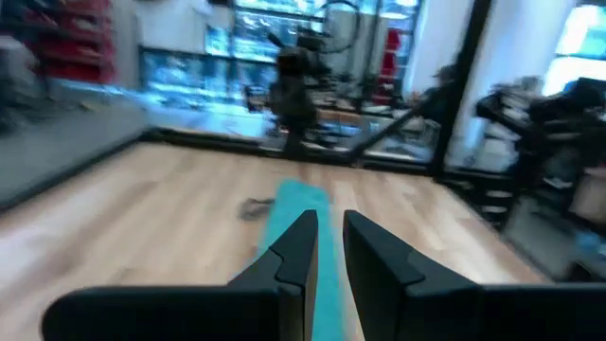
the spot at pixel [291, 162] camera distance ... 79.3 cm
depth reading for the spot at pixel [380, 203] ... 62.0 cm
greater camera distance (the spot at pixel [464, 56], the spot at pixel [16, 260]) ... the spot at pixel [464, 56]
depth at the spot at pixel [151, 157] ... 69.4 cm
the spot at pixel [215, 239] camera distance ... 42.1 cm
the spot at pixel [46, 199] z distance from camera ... 46.2 cm
